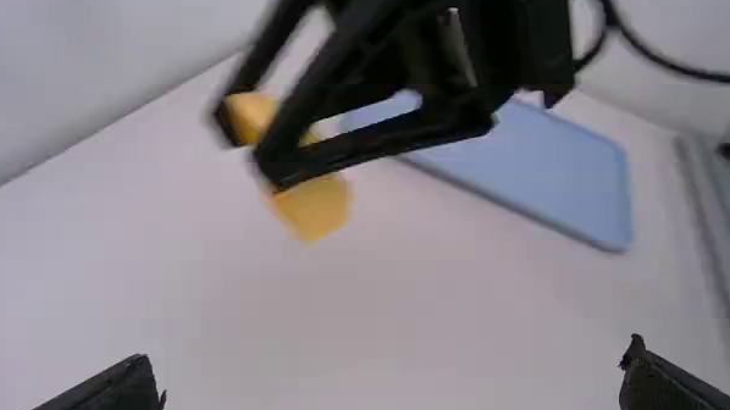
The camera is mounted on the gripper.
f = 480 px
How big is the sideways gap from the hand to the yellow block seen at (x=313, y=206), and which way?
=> Something like 1.1 inches left.
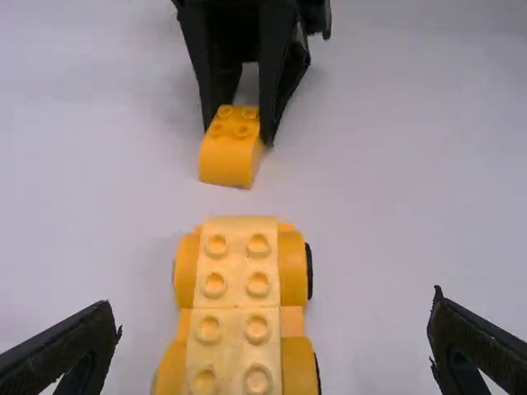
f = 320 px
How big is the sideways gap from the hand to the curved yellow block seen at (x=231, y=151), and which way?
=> Something like 0.9 inches left.
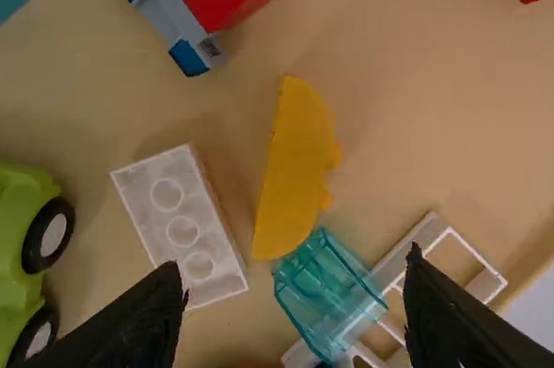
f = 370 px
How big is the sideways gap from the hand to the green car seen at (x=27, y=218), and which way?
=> Something like 3.6 inches left.
